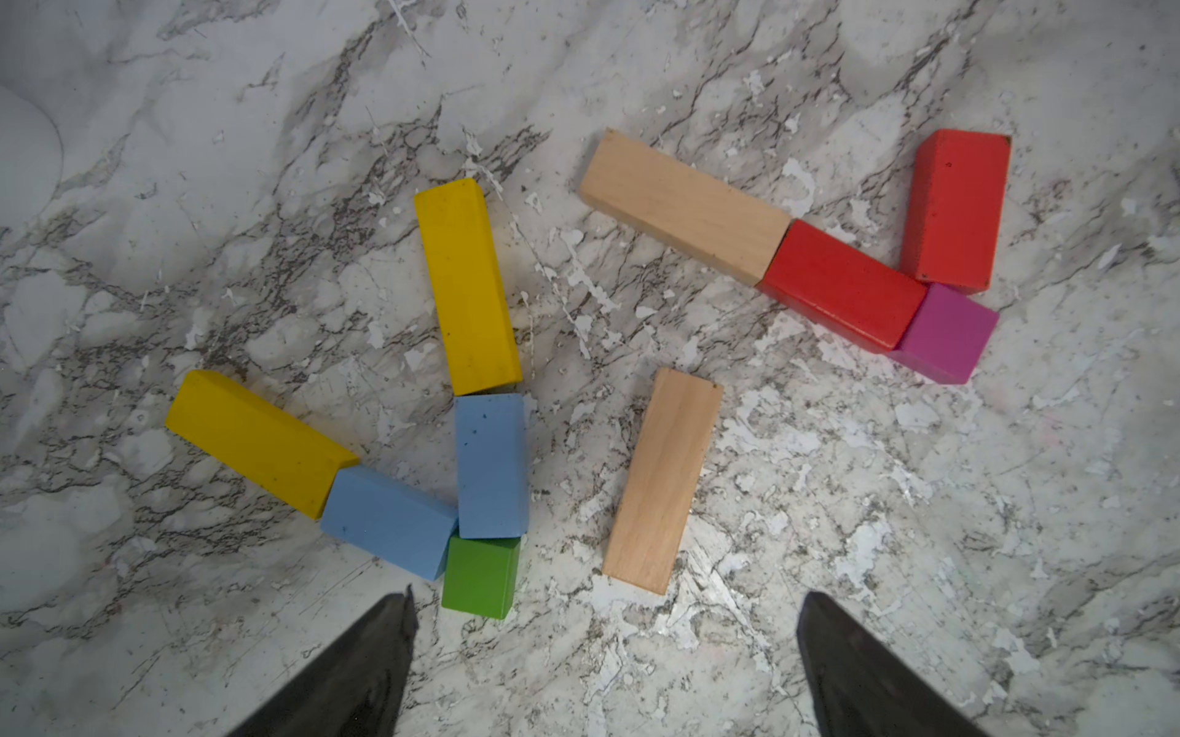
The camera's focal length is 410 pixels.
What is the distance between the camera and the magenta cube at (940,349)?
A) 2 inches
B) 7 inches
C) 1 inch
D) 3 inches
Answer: B
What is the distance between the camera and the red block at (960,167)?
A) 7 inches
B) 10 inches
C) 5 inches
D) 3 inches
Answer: A
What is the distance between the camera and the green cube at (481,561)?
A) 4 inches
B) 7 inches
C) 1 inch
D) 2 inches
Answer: B
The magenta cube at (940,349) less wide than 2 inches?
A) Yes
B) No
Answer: A
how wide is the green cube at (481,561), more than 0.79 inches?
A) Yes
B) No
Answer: A
